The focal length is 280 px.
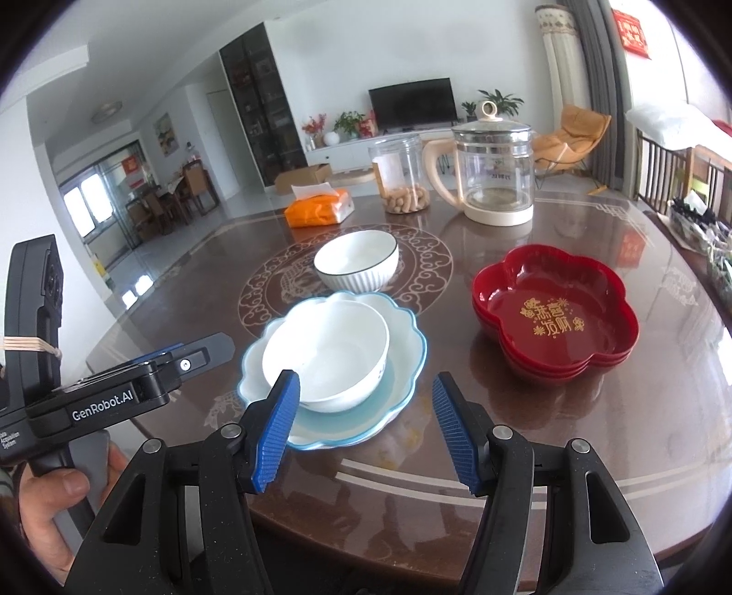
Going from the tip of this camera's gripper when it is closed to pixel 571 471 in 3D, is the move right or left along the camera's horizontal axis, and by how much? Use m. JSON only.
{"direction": "right", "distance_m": 0.060}

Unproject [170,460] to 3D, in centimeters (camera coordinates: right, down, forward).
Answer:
(-6.1, 5.0, 6.4)

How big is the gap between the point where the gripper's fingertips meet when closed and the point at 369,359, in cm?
12.0

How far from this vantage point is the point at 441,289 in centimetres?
35.7

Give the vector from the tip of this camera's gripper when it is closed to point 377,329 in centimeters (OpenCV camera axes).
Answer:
(1.2, -1.3, 11.7)

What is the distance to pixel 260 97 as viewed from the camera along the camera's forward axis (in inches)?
102.29

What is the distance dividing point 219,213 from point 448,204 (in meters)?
3.84

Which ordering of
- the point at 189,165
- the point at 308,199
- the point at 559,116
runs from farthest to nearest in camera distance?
the point at 189,165 > the point at 559,116 > the point at 308,199

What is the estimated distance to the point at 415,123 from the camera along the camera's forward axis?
243.1 cm

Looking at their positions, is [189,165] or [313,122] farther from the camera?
[189,165]

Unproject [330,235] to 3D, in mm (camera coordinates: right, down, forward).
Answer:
(-65, -137, 566)

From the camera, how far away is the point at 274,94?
100.11 inches

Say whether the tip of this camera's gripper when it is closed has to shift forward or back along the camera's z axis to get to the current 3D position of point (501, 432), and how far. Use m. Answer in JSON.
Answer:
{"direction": "back", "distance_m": 0.054}

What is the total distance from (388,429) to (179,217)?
478.7 cm

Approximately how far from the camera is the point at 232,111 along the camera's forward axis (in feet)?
10.90

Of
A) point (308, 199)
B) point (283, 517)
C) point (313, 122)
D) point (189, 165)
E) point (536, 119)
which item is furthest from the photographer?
point (189, 165)

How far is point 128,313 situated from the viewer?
0.58 metres

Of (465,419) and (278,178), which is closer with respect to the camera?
(465,419)

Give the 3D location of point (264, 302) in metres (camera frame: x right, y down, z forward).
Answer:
(-0.156, -0.001, 0.435)

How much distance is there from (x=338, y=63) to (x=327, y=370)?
10.729 ft

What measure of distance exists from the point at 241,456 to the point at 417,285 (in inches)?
13.01

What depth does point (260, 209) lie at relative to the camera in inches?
116.65

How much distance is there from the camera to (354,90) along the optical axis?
2.39 metres

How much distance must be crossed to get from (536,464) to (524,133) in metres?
0.47

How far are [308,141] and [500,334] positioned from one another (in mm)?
3346

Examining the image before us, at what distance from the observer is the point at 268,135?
2.94m
